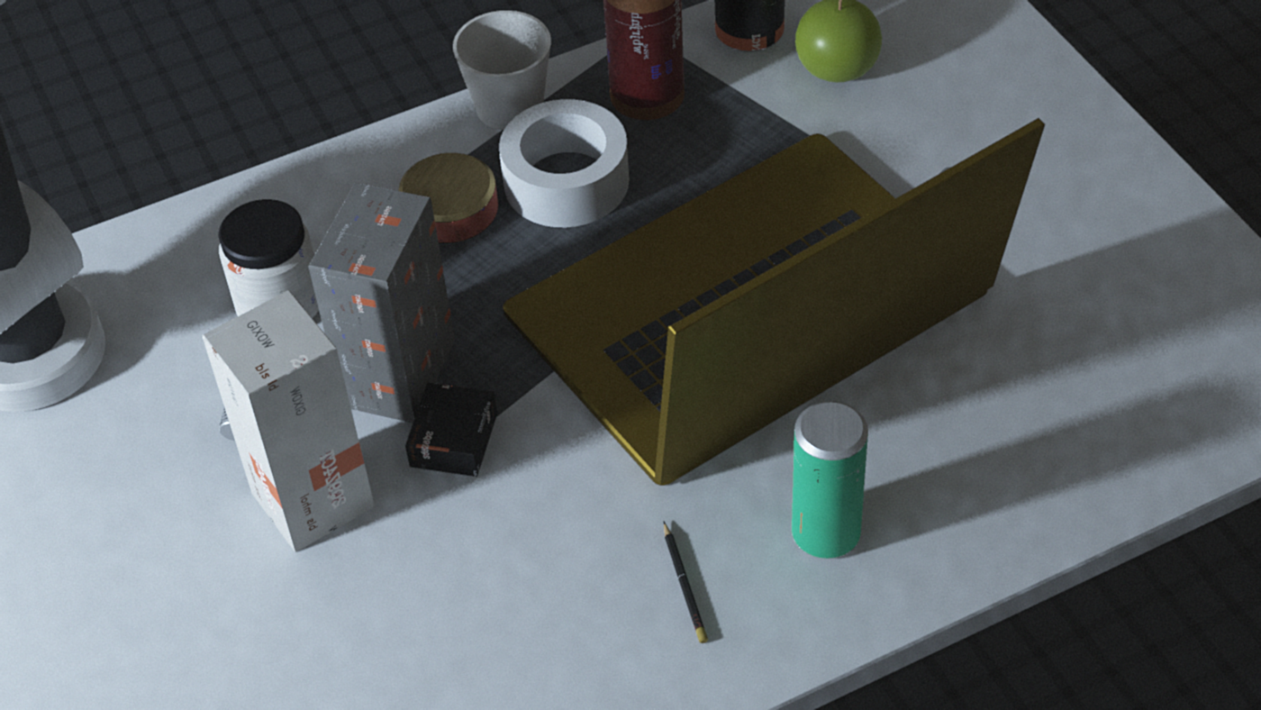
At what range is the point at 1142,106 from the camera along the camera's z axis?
2811 millimetres

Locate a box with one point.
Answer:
[384, 299]

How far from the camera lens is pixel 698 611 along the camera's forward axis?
152.9cm

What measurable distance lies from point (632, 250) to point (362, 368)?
0.893ft

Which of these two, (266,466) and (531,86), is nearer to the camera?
(266,466)

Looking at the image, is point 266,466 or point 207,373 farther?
point 207,373

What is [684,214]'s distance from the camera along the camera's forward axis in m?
1.781

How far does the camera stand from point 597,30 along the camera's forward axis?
9.720 ft

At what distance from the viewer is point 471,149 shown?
6.111 ft

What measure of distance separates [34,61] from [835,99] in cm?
153.0

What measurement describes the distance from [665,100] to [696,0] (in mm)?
1169

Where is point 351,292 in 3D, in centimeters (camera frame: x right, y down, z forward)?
(-21.2, -4.8, 155.0)

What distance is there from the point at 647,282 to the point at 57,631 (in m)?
0.556

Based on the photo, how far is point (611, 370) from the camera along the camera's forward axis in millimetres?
1672

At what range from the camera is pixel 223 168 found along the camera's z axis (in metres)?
2.814

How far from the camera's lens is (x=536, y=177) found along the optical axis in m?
1.767

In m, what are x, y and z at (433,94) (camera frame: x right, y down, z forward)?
(-0.279, -0.369, 2.891)

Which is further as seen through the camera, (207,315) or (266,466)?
(207,315)
